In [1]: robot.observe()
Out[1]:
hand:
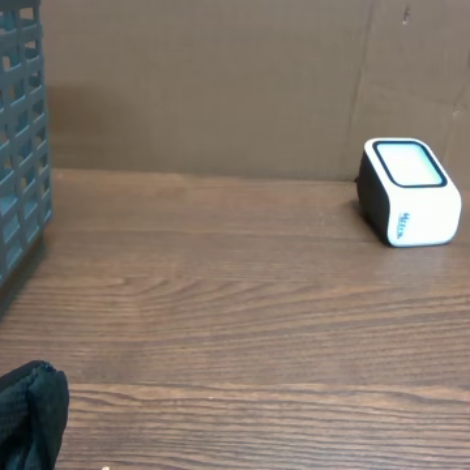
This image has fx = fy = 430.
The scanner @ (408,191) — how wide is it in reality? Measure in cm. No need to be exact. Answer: 11 cm
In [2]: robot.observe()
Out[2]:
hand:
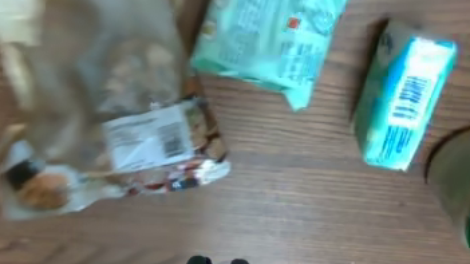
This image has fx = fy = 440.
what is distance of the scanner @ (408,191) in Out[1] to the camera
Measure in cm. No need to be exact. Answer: 46 cm
